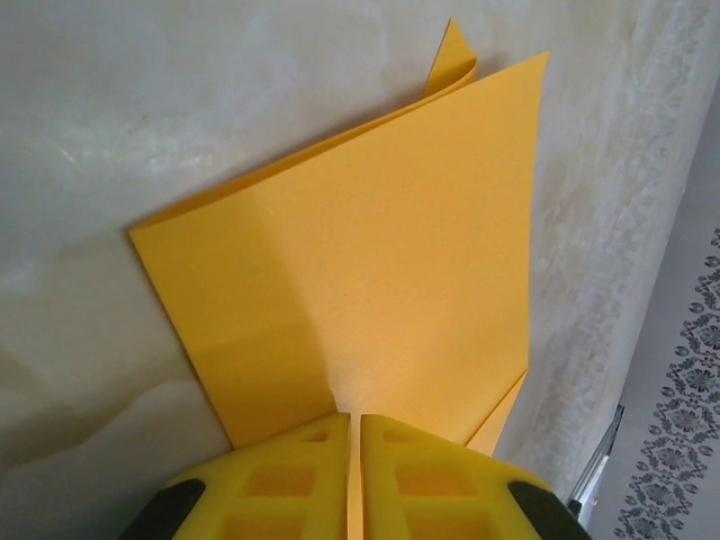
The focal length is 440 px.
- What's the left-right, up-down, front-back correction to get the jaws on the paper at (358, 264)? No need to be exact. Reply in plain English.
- 0 mm to the right, 37 mm up and 6 mm forward in the hand's frame.
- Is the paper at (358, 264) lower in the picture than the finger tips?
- No.
